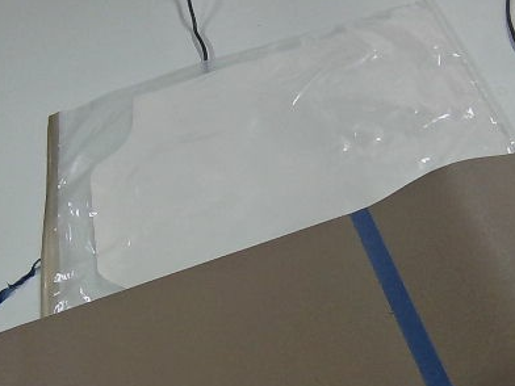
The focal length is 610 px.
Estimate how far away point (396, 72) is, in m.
0.522
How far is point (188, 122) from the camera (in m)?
0.542
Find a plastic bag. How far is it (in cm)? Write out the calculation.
Pixel: (188, 167)
Edge pixels: (46, 215), (472, 70)
Apparent size = √((472 − 46)² + (215 − 70)²) = 450 px
Actual size ≈ 37.6 cm
Depth = focal length × actual size ÷ apparent size = 610 × 37.6 ÷ 450 = 51.0 cm
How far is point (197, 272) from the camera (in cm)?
33.1
